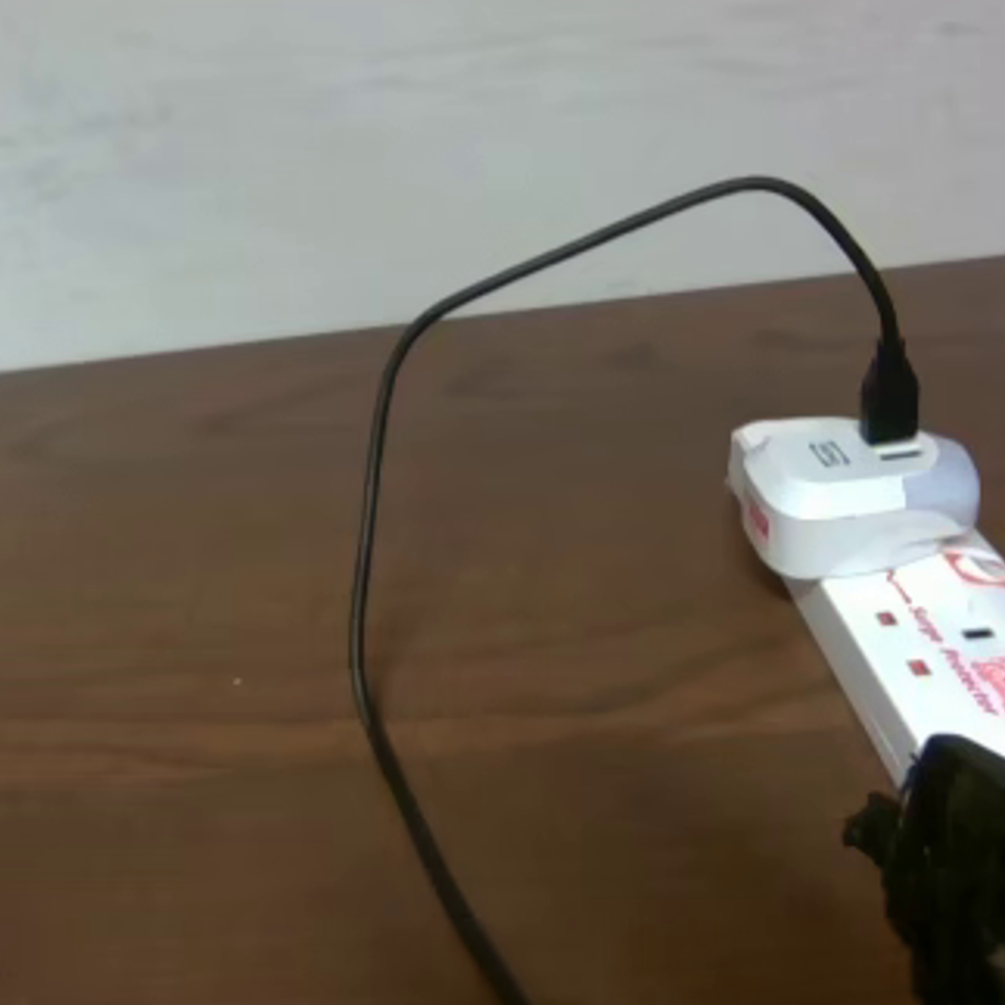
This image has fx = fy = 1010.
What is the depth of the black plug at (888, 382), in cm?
33.3
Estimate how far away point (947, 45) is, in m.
0.515
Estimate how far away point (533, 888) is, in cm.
27.4
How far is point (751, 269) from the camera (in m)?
0.584
